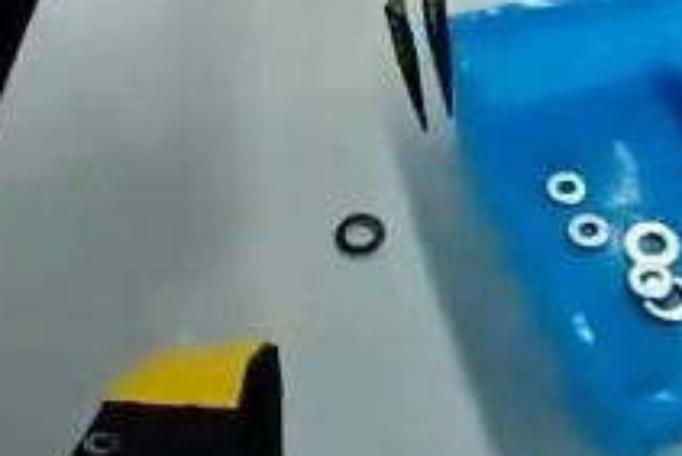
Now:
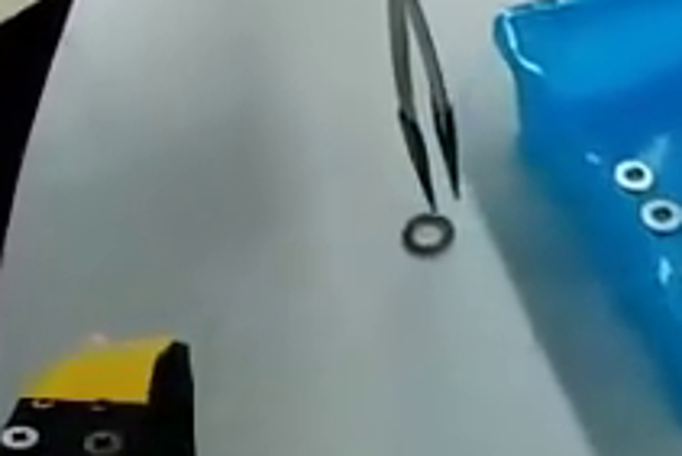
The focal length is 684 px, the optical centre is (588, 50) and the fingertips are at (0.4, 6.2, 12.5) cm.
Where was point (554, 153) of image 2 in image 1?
[486, 163]
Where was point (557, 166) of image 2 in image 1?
[488, 176]
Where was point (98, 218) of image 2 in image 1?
[59, 210]
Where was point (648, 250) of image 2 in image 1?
[570, 266]
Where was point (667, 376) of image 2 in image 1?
[577, 396]
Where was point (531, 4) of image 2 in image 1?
[485, 11]
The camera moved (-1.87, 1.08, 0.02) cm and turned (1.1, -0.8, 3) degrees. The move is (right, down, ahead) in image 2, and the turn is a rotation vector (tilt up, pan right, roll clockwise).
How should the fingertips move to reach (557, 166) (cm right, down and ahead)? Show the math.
In image 1: (488, 176)
Lens distortion: small
Without the rotation = (488, 176) rotated by (-1.1, 0.8, -3) degrees = (504, 194)
Disparity in x = 504 − 557 = -53 px
Pixels from centre = 504 − 588 = -84 px
Depth = (focal length × move right − pixels from centre × move ahead) / disparity = (684 × (-1.87) − (-84) × 0.02) / (-53) = (-1279.08 − (-1.68)) / (-53) = -1277.4 / (-53) = 24.1 cm
Right of the camera = (x − centre x) × depth / focal length = (557 − 588) × 24.1 / 684 = -1.1 cm
Down from the camera = (y − centre y) × depth / focal length = (166 − 50) × 24.1 / 684 = 4.1 cm
Offset = (right, down, depth) − fingertips = (-1.1, 4.1, 24.1) − (0.4, 6.2, 12.5) = (-1.5, -2.1, 11.6) cm
Between the fingers? no
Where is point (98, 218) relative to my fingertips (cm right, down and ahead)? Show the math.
In image 1: (59, 210)
Lens distortion: too large to triangulate
Depth ≈ 22.7 cm
Right of the camera ≈ -20.5 cm
Down from the camera ≈ 7.1 cm
Offset = (right, down, depth) − fingertips = (-20.5, 7.1, 22.7) − (0.4, 6.2, 12.5) = (-20.9, 0.9, 10.2) cm
Between the fingers? no
